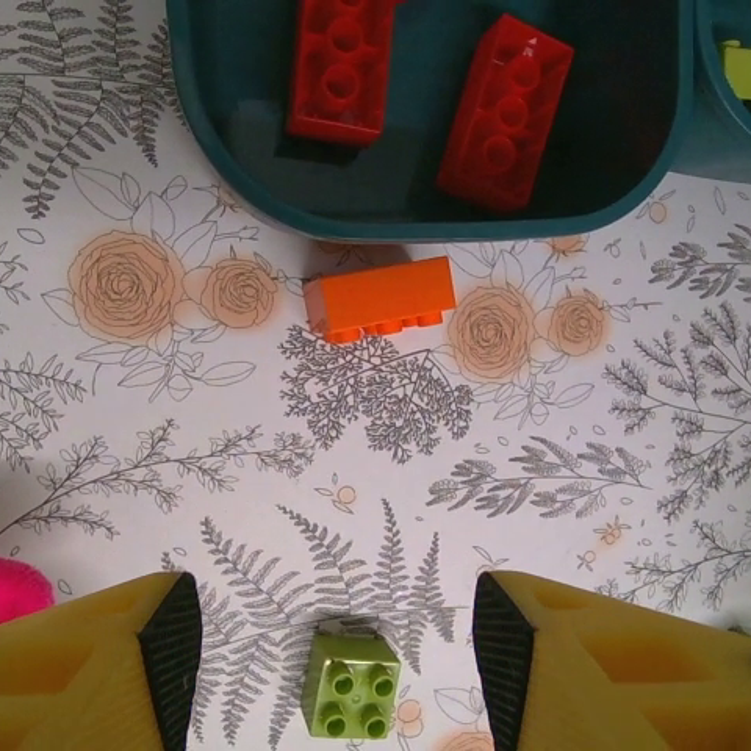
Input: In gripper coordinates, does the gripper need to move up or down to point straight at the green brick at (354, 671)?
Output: Shift down.
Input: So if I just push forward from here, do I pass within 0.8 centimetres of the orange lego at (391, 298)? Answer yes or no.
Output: No
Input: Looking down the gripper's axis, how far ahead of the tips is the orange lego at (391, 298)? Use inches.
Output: 5.3 inches forward.
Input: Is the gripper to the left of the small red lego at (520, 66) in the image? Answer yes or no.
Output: Yes
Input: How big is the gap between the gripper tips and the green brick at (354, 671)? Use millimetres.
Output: Estimated at 157 millimetres.
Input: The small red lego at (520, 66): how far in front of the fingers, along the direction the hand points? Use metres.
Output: 0.187 metres or so.
